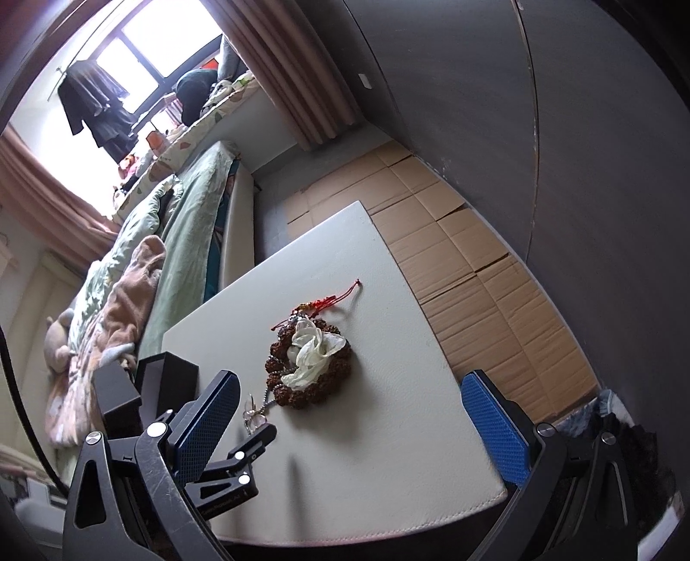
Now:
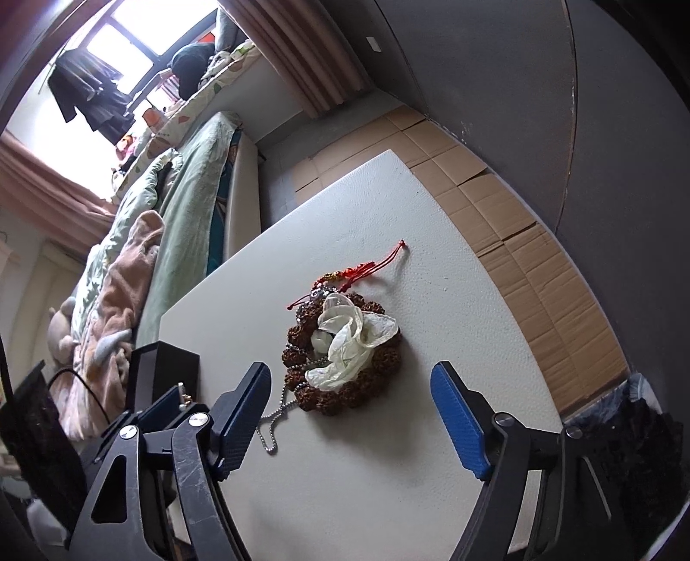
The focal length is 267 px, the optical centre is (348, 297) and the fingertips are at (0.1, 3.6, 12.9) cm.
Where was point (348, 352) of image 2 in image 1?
[310, 360]
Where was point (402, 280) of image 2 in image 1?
[355, 309]
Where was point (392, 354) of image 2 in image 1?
[342, 362]
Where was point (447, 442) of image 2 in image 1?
[383, 427]
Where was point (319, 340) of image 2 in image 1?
[292, 353]
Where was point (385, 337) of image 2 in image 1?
[335, 349]
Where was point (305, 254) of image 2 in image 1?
[287, 285]
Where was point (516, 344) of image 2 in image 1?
[435, 356]
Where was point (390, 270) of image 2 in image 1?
[348, 302]
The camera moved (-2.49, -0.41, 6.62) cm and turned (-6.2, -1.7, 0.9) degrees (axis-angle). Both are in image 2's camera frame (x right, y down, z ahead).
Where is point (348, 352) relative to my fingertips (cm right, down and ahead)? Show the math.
Match in image 1: (310, 360)
Lens distortion: small
Without the rotation = (310, 360) rotated by (6.2, 1.7, -0.9) degrees = (319, 330)
Parallax in x = 319 - 348 = -29 px
Pixels from centre = 319 - 348 = -29 px
Depth = (focal length * move right - pixels from centre * move ahead) / parallax = (267 * (-2.49) - (-29) * 6.62) / (-29) = (-664.83 - (-191.98)) / (-29) = -472.85 / (-29) = 16.3 cm
Right of the camera = (x - centre x) * depth / focal length = (348 - 348) * 16.3 / 267 = 0.0 cm
Down from the camera = (y - centre y) * depth / focal length = (352 - 297) * 16.3 / 267 = 3.4 cm
From the fingertips = (right, down, depth) - fingertips = (0.0, 3.4, 16.3) - (0.1, 3.6, 12.9) = (-0.1, -0.2, 3.4) cm
Is that point where the fingertips would close? no
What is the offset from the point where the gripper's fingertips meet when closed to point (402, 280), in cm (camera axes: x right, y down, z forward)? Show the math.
Match in image 1: (355, 309)
Lens distortion: small
Without the rotation = (355, 309) rotated by (6.2, 1.7, -0.9) degrees = (363, 280)
Parallax in x = 363 - 402 = -39 px
Pixels from centre = 363 - 348 = 15 px
Depth = (focal length * move right - pixels from centre * move ahead) / parallax = (267 * (-2.49) - 15 * 6.62) / (-39) = (-664.83 - 99.3) / (-39) = -764.13 / (-39) = 19.6 cm
Right of the camera = (x - centre x) * depth / focal length = (402 - 348) * 19.6 / 267 = 4.0 cm
Down from the camera = (y - centre y) * depth / focal length = (280 - 297) * 19.6 / 267 = -1.2 cm
From the fingertips = (right, down, depth) - fingertips = (4.0, -1.2, 19.6) - (0.1, 3.6, 12.9) = (3.9, -4.8, 6.7) cm
Is that point where the fingertips would close? no
